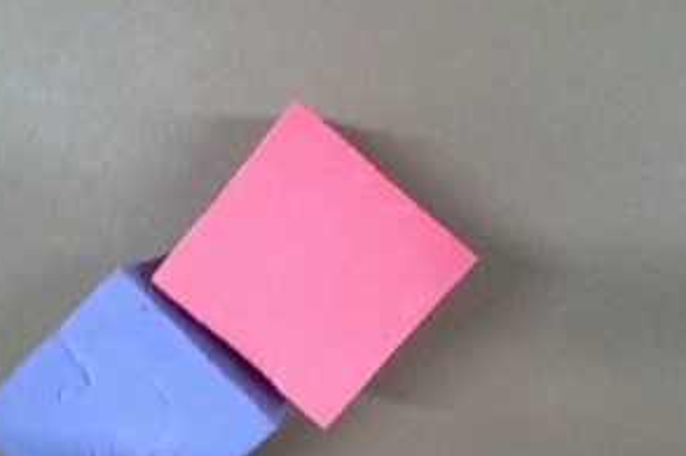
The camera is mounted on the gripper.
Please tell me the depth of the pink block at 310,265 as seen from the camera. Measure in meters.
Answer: approximately 0.230 meters
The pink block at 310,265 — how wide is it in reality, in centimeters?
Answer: approximately 5.9 centimeters
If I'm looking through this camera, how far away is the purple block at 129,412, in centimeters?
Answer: approximately 24.3 centimeters
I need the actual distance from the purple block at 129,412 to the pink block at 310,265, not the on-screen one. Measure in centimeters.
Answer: approximately 6.3 centimeters
